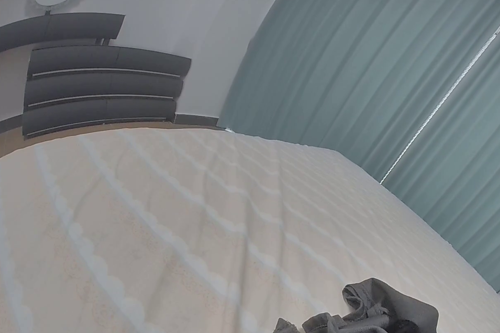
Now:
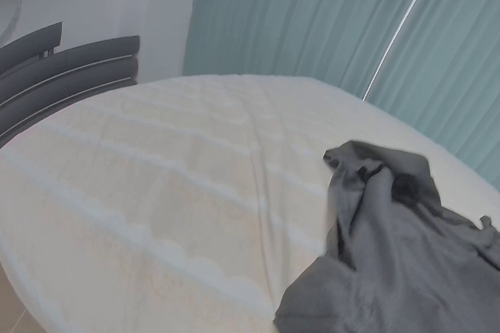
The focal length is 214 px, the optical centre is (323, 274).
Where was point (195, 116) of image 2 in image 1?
[185, 206]
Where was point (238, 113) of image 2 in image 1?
[237, 209]
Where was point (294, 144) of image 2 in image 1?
[287, 271]
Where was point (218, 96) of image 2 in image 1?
[226, 171]
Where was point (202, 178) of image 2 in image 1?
out of view
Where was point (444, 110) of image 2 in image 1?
[457, 203]
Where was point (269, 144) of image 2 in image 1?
[256, 273]
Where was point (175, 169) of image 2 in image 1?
[130, 314]
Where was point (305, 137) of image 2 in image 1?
[303, 257]
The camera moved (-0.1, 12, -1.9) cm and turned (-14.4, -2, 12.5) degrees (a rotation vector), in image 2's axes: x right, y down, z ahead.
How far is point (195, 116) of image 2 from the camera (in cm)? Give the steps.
Same point in image 1: (185, 206)
Lens distortion: too large to triangulate
Estimated depth ≈ 22.9 cm
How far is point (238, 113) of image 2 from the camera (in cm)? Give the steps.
Same point in image 1: (237, 209)
Lens distortion: too large to triangulate
Estimated depth ≈ 27.0 cm
